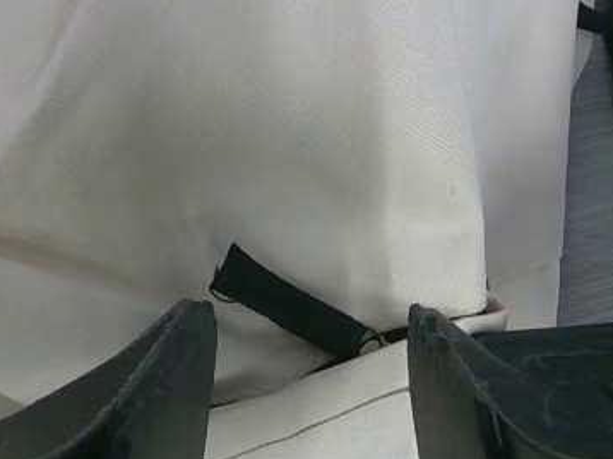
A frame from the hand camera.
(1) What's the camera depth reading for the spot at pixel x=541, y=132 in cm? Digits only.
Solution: 21.6
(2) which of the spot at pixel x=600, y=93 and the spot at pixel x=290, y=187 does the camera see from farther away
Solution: spot at pixel x=600, y=93
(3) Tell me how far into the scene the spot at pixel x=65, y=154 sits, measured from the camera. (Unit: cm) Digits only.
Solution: 13.3
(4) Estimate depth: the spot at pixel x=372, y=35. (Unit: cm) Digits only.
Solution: 15.0
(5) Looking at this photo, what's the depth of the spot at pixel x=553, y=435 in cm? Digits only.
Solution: 7.5
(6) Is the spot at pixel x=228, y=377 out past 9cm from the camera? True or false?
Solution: true
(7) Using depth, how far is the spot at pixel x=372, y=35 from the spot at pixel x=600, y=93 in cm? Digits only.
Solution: 15.0
